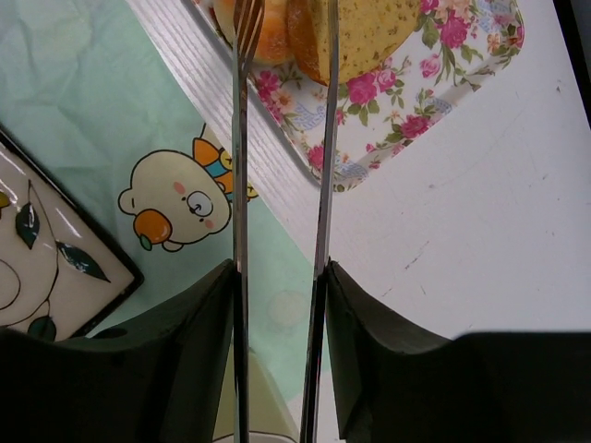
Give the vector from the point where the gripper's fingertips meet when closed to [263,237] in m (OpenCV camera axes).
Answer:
(-0.018, -0.008, 0.128)

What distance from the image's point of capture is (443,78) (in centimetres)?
29.0

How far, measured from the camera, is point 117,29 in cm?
22.0

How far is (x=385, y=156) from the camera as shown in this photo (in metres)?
0.28

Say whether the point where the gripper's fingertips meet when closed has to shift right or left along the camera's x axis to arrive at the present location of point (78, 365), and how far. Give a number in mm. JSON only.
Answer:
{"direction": "left", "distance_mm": 21}

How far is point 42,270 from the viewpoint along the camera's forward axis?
0.23 m

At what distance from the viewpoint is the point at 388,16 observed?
231 mm

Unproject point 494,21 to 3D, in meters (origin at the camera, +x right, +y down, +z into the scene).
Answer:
(0.162, -0.168, 0.292)

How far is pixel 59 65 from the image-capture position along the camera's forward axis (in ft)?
0.70

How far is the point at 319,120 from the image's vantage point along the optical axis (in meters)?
0.27

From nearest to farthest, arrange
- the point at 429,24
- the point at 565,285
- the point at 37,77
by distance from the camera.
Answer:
1. the point at 37,77
2. the point at 429,24
3. the point at 565,285

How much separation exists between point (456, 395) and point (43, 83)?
0.872 ft

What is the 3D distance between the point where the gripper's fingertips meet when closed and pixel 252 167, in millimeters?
131

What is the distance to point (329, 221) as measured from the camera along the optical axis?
28.8cm

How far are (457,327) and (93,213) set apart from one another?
33.7 cm

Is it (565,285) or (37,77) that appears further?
(565,285)

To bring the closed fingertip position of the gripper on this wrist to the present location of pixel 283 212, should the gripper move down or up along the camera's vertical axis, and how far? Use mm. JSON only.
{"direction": "up", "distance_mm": 28}

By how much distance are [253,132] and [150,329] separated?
0.20 m

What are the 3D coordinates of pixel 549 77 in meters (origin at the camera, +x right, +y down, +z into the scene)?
(0.230, -0.136, 0.324)

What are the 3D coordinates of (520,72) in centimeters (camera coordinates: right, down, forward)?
(19.7, -13.6, 31.4)

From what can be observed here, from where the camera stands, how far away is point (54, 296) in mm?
231

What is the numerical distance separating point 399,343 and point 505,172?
32.8 centimetres

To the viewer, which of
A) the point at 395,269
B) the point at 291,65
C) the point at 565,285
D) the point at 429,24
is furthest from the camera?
the point at 565,285

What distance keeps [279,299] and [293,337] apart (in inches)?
1.50

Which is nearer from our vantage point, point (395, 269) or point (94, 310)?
point (94, 310)

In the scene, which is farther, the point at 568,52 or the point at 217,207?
the point at 568,52

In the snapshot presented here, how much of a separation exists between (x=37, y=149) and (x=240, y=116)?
127 millimetres
